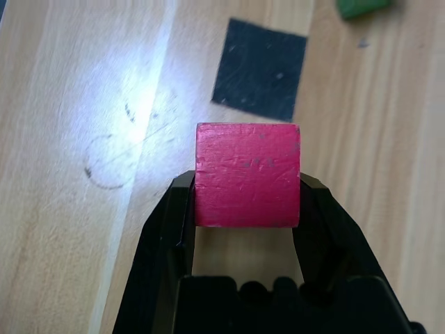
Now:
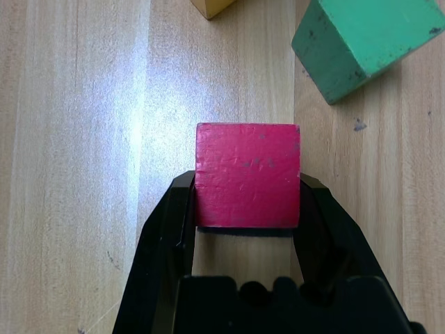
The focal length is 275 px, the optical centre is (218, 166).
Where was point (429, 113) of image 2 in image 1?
[421, 46]
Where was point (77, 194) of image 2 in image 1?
[104, 51]
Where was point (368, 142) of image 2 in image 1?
[367, 58]
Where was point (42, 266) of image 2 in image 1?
[58, 109]
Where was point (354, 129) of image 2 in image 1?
[358, 46]
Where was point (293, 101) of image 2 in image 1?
[312, 12]
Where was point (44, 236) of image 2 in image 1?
[65, 82]
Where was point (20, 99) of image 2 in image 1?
out of view
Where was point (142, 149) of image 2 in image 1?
[173, 24]
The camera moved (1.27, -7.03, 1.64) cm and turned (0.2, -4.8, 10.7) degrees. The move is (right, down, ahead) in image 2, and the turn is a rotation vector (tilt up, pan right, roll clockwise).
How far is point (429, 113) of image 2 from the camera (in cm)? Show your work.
Same point in image 1: (421, 46)
Lens distortion: small
With the camera's turn undone = (421, 46) rotated by (-0.2, 4.8, -10.7) degrees = (430, -1)
Parallax in y = -1 - 113 = -114 px
Pixels from centre = -1 - 166 = -167 px
Depth = (focal length × move down - pixels from centre × move ahead) / parallax = (275 × (-7.03) - (-167) × 1.64) / (-114) = (-1933.25 - (-273.88)) / (-114) = -1659.37 / (-114) = 14.6 cm
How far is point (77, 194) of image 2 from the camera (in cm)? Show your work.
Same point in image 1: (104, 51)
Lens distortion: small
With the camera's turn undone = (104, 51) rotated by (-0.2, 4.8, -10.7) degrees = (112, 76)
Parallax in y = 76 - 194 = -118 px
Pixels from centre = 76 - 166 = -90 px
Depth = (focal length × move down - pixels from centre × move ahead) / parallax = (275 × (-7.03) - (-90) × 1.64) / (-118) = (-1933.25 - (-147.6)) / (-118) = -1785.65 / (-118) = 15.1 cm
